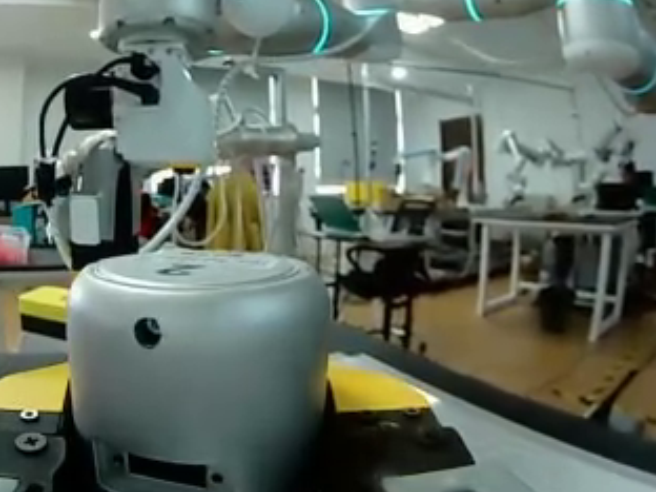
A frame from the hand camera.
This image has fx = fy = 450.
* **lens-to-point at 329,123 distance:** 16.2 feet.
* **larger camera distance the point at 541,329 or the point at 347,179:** The point at 347,179.
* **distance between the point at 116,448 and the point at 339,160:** 16.6 feet.
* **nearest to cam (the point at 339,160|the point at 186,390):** The point at 186,390.
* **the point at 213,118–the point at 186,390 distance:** 0.9 feet.
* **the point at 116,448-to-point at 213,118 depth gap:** 0.8 feet.
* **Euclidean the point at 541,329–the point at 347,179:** 9.4 feet.
